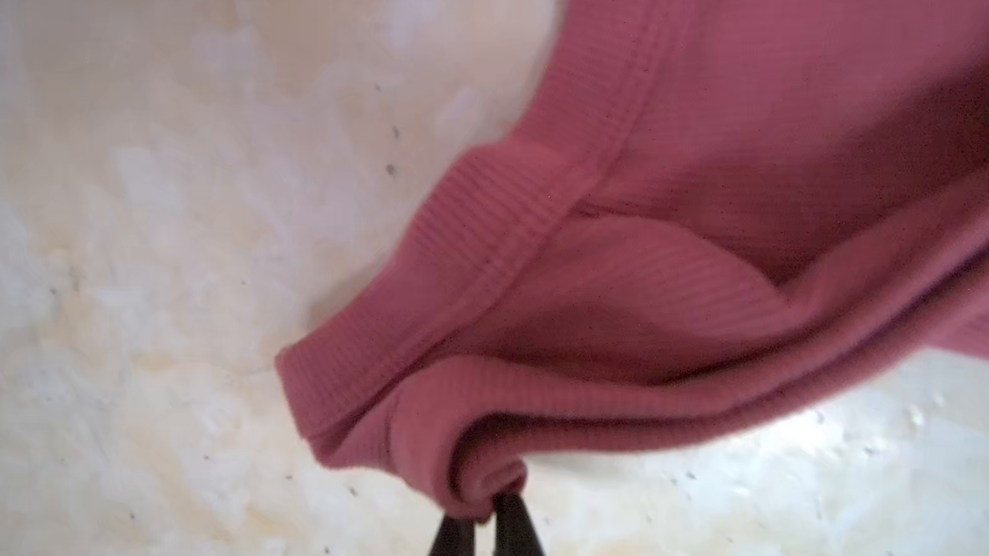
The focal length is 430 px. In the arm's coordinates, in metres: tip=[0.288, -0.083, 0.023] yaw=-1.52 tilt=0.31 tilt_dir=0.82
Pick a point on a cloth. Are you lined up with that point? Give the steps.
Cloth: pixel (778, 192)
Going straight down, the gripper lands at: (494, 463)
Gap right in the picture ≈ 0.054 m
Gap up in the picture ≈ 0.067 m
Picture right, in the arm's axes = (cos(yaw), sin(yaw)) = (cos(-1.52), sin(-1.52)) = (0.051, -0.999)
Picture up, in the arm's axes = (-sin(yaw), cos(yaw)) = (0.999, 0.051)
Move = gap right * picture right + gap up * picture up = 0.054 * (0.051, -0.999) + 0.067 * (0.999, 0.051) = (0.070, -0.051) m
Target = tip + move = (0.288, -0.083) + (0.070, -0.051) = (0.358, -0.134) m
Distance to move = sqrt(0.070^2 + (-0.051)^2) = 0.087 m
Lined up (within 0.02 m)? 0.087 >= 0.02, so no
